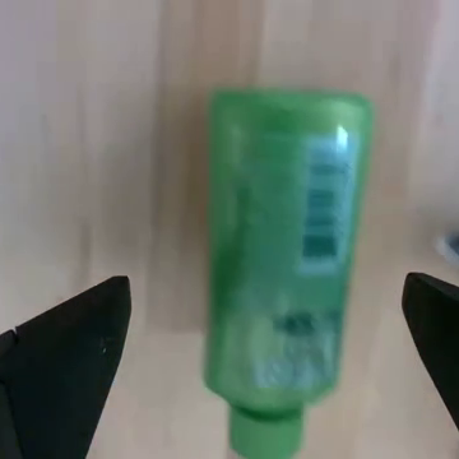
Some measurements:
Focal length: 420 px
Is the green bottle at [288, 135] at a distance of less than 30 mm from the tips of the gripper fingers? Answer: no
